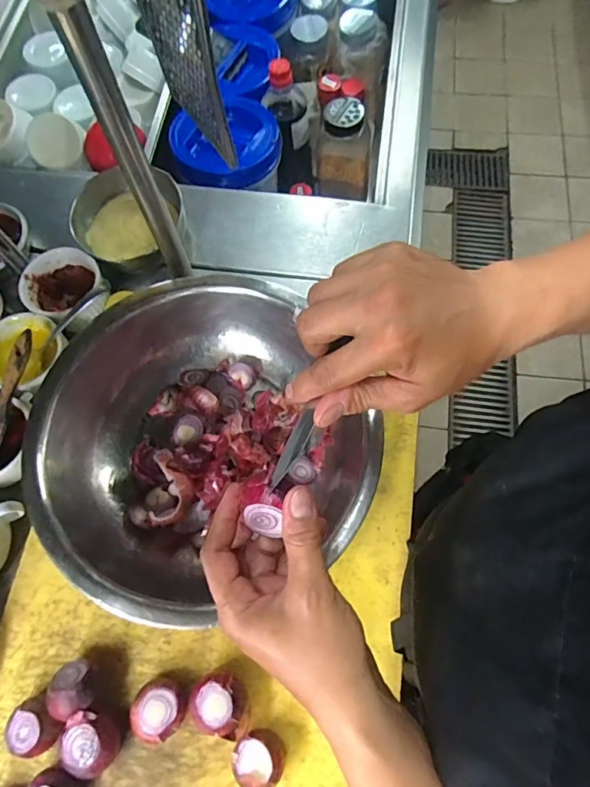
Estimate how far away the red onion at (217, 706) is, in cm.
41.3
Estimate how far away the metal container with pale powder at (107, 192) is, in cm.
61.4
